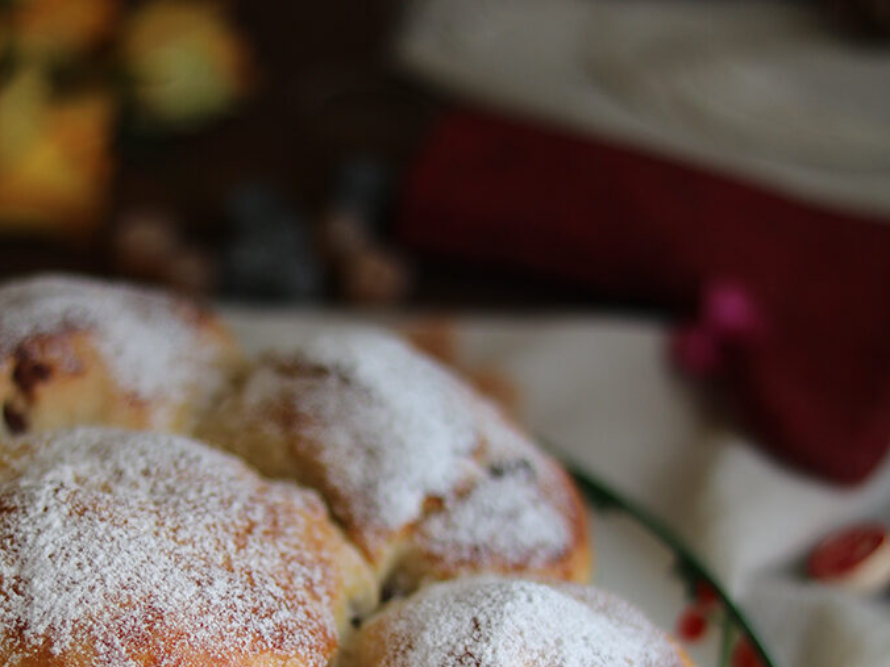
1. Need depth of the blurred yellow flower near (x=40, y=158) from the camera. Tell me briefly.
From the lens, the blurred yellow flower near (x=40, y=158) is about 58.5 centimetres away.
2. Give me the range from the camera to pixel (x=421, y=532). Tell me briefly.
From where the picture was taken, pixel (x=421, y=532) is about 37.1 centimetres away.
3. How far does pixel (x=4, y=66) lie from the point of view of this shot? Tell me briefly.
From where the picture was taken, pixel (x=4, y=66) is about 60.1 centimetres away.
